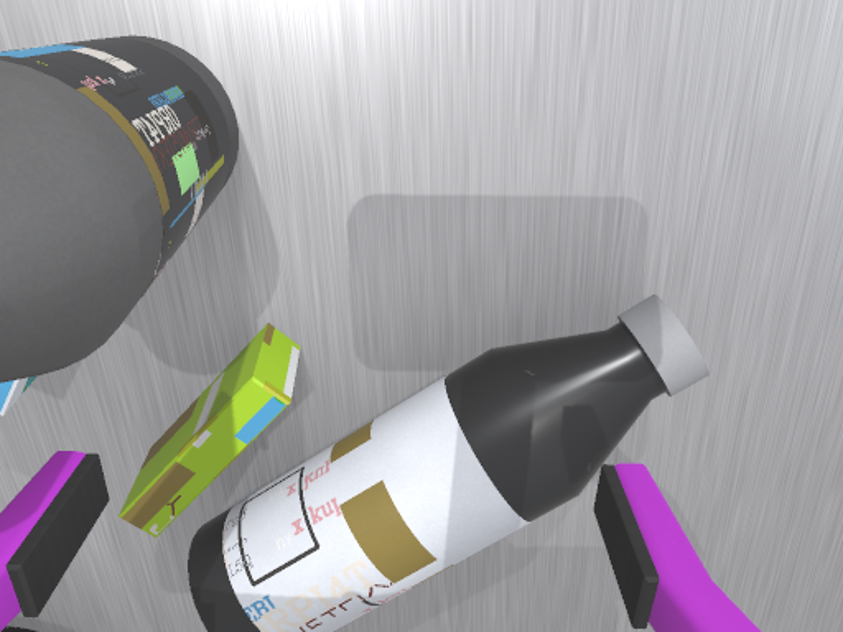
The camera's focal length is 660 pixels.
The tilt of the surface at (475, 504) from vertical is 81 deg.
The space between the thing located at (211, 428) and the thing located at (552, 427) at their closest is 14 millimeters.
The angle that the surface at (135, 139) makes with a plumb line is 1 deg.
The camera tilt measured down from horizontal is 64 deg.
